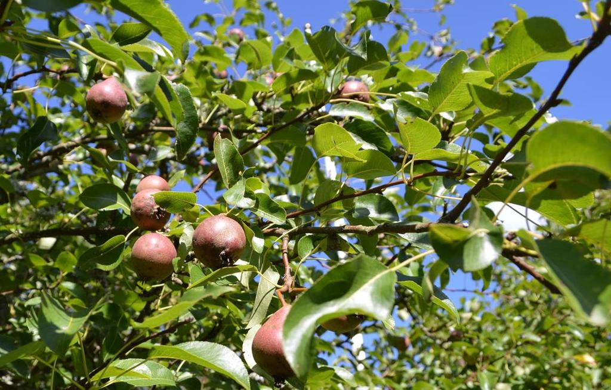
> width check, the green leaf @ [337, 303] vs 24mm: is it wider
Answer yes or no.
yes
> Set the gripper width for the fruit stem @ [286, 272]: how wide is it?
5mm, roughly.
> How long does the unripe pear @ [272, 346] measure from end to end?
Probably 46mm.
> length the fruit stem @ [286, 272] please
My estimate is 55mm.
